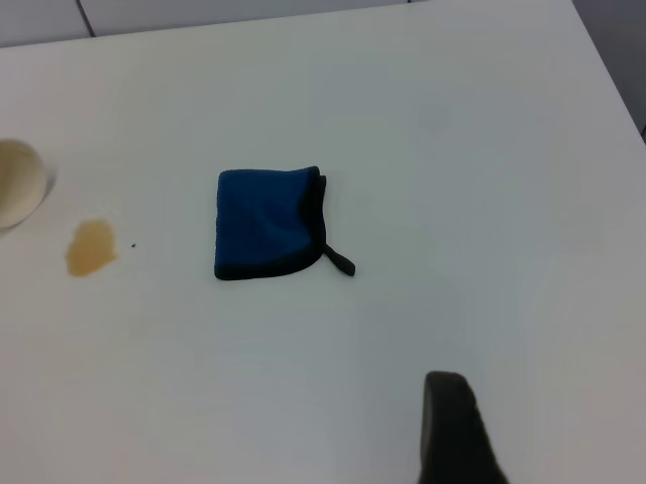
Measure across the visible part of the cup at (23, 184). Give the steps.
Real size ~ 8.0 cm
Edges: (23, 142), (23, 220)
Apparent size = 220 - 142 = 78 px
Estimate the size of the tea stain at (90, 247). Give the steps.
Real size ~ 4.6 cm
Edges: (66, 251), (113, 244)
Apparent size = sqrt((113 - 66)**2 + (251 - 244)**2) = 48 px
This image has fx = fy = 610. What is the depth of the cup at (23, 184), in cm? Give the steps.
Distance from the camera = focal length * real size / apparent size = 610 * 8.0 / 78 = 62.6 cm
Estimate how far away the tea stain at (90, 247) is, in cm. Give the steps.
Distance from the camera = focal length * real size / apparent size = 610 * 4.6 / 48 = 58.5 cm
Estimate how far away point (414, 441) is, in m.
0.47
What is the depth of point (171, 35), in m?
0.79
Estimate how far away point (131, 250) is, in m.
0.60
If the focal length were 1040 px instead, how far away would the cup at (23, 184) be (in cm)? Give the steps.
Distance from the camera = focal length * real size / apparent size = 1040 * 8.0 / 78 = 106.7 cm
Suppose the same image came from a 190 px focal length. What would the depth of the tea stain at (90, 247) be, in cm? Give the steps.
Distance from the camera = focal length * real size / apparent size = 190 * 4.6 / 48 = 18.2 cm
